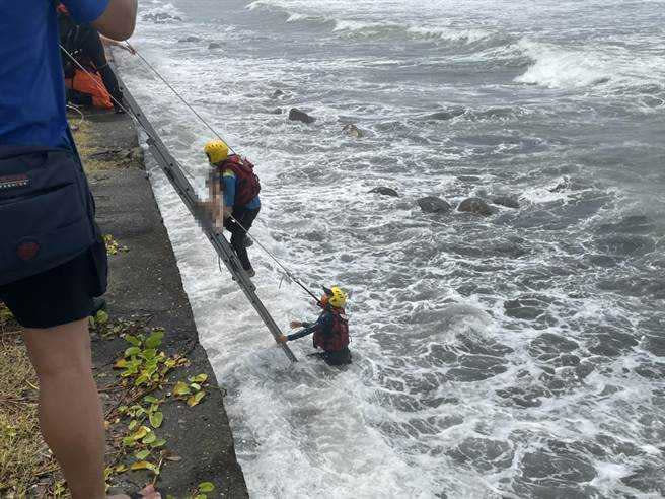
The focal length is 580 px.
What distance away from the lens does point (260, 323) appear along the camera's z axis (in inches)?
222

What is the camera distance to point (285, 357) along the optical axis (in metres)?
5.25

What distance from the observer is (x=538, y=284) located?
729cm

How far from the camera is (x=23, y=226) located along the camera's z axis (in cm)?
155

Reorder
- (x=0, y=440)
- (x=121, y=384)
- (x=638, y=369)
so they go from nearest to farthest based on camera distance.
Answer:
(x=0, y=440)
(x=121, y=384)
(x=638, y=369)

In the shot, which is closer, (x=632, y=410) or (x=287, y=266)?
(x=632, y=410)

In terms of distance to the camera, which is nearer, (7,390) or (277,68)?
(7,390)

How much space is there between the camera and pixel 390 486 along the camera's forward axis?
3982 mm

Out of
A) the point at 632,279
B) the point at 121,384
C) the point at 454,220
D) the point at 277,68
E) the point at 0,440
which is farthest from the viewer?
the point at 277,68

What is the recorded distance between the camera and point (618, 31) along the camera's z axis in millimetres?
25906

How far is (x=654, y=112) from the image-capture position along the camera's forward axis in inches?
583

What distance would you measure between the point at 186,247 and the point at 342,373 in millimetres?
2762

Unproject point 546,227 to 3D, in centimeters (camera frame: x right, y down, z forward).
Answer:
(326, -33, 888)

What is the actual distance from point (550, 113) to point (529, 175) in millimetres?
5363

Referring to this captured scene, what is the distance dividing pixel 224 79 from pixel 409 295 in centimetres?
1618

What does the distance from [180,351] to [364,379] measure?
187cm

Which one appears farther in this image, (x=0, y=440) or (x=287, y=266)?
(x=287, y=266)

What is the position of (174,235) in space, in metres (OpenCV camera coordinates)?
(-1.96, -0.17, 7.28)

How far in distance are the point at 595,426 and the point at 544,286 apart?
101 inches

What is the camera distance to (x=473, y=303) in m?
6.82

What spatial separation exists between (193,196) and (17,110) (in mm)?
2395

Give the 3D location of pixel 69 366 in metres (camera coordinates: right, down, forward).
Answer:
(-0.85, 0.38, 1.88)

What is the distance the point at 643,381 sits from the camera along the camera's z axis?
5.52 m
